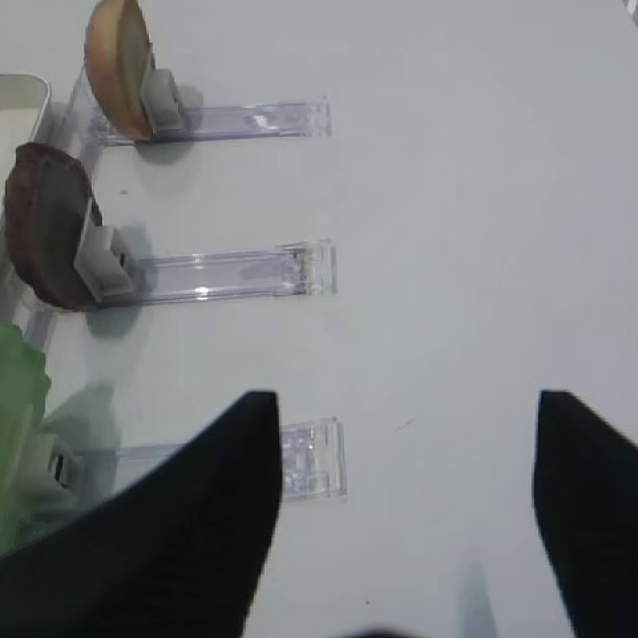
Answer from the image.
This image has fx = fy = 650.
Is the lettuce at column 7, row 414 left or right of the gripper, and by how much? 17.3 cm to the left
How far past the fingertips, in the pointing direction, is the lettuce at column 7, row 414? 14.2 cm
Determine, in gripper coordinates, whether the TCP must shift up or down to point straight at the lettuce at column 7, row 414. down
